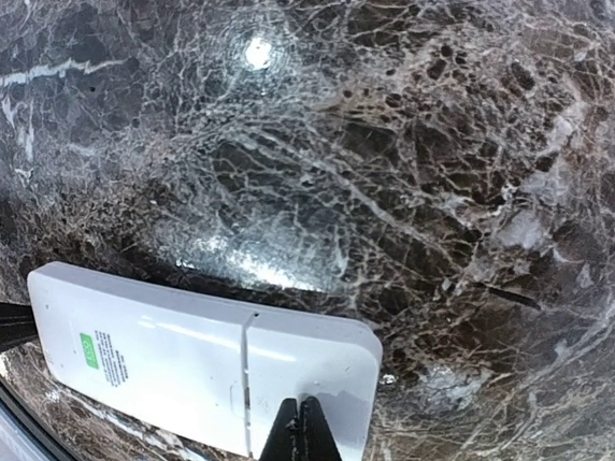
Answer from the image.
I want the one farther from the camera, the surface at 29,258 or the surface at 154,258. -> the surface at 29,258
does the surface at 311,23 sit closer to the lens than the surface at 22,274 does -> yes
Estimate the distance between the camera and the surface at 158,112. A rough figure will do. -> 4 in
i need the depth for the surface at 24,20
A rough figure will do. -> 5 in
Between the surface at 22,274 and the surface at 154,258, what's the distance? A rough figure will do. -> 4 in
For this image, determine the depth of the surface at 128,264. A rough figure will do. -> 5 in
